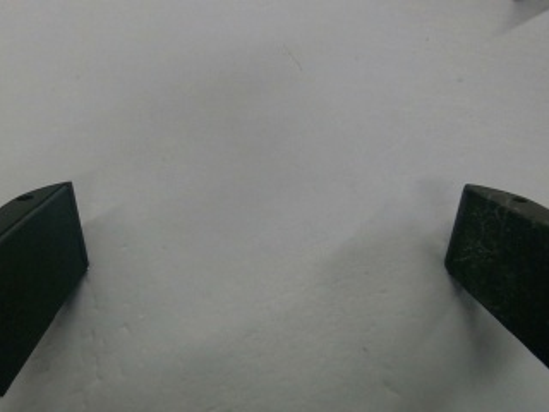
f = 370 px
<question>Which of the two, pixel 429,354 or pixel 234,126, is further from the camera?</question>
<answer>pixel 234,126</answer>
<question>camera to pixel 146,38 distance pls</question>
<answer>156 millimeters</answer>
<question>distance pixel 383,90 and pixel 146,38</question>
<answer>104 millimeters</answer>
